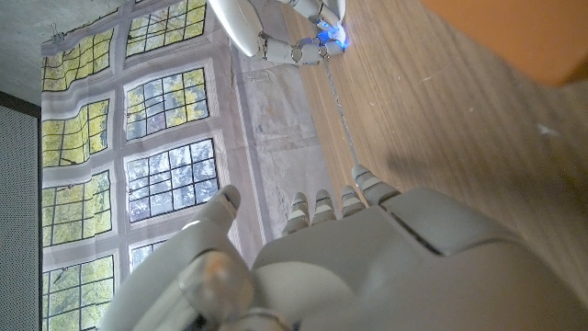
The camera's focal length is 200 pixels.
Relative to the camera, the spot at pixel x=257, y=112 sits at a depth of 0.608 m.
Relative to the camera, the spot at pixel x=273, y=128 sits at a depth of 0.597 m.
Relative to the camera, the spot at pixel x=503, y=219 sits at a depth of 0.105 m.
Relative to the camera, the spot at pixel x=81, y=125 sits at a depth of 0.696 m.
